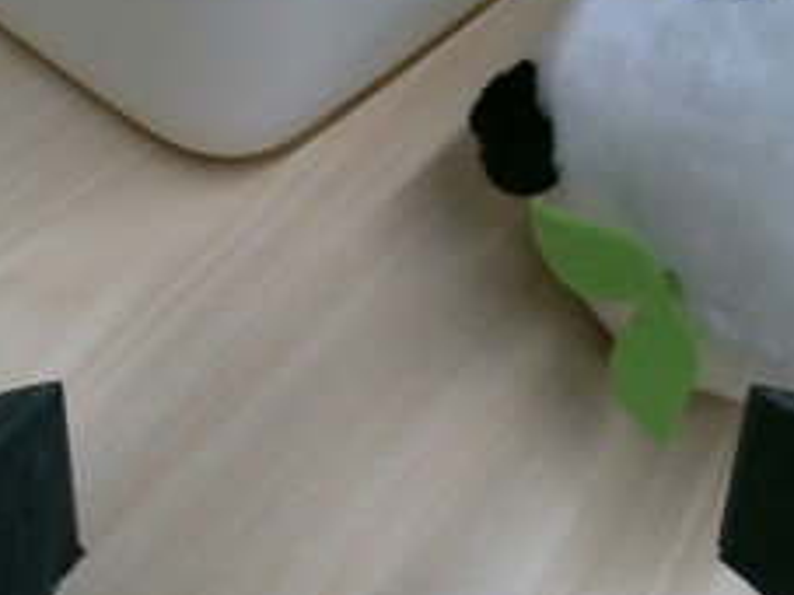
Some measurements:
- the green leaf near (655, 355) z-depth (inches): 7
